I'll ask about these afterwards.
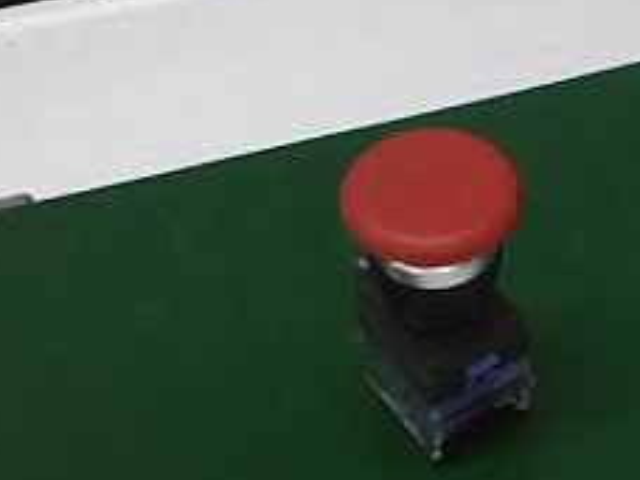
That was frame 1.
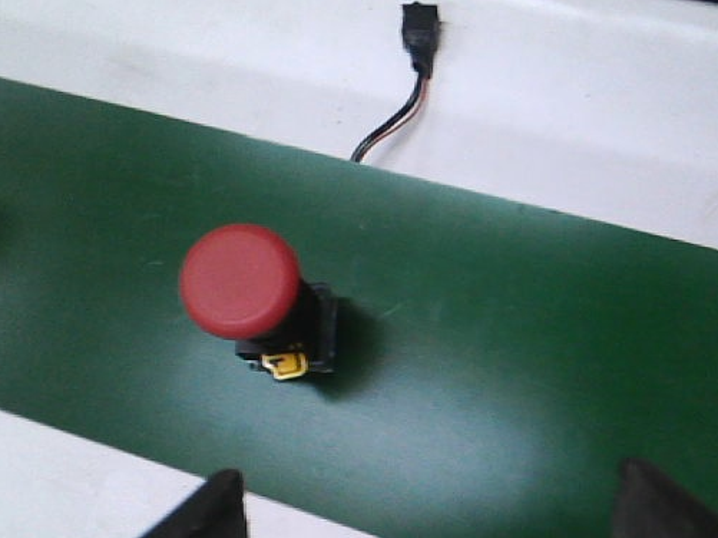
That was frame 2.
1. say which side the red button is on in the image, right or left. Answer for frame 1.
right
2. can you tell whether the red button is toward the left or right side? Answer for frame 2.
left
